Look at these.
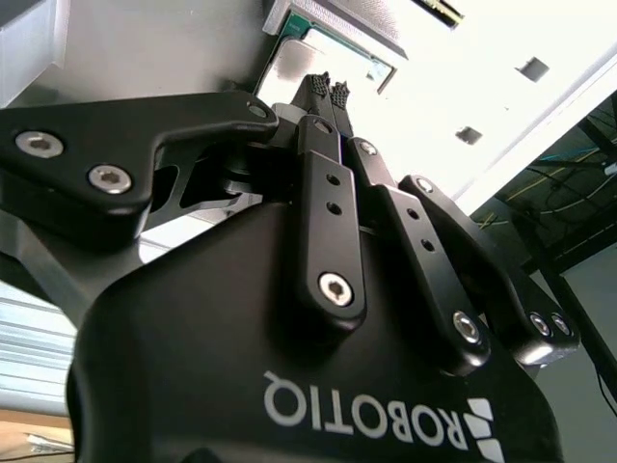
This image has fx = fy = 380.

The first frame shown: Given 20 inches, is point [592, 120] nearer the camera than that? No.
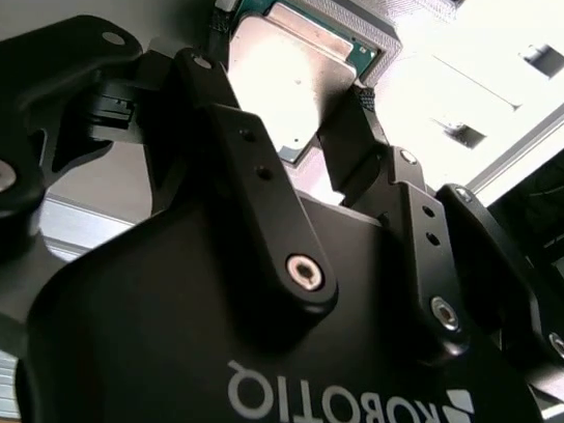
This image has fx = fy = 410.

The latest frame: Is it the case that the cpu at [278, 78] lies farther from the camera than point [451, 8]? Yes.
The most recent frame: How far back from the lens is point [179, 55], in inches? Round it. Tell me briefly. In camera coordinates, point [179, 55] has a depth of 4 inches.
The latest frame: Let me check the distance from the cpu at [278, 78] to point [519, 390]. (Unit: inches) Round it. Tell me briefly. Point [519, 390] lies at a distance from the cpu at [278, 78] of about 4 inches.
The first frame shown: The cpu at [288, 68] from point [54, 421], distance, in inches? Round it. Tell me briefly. Between the cpu at [288, 68] and point [54, 421], the distance is 40 inches.
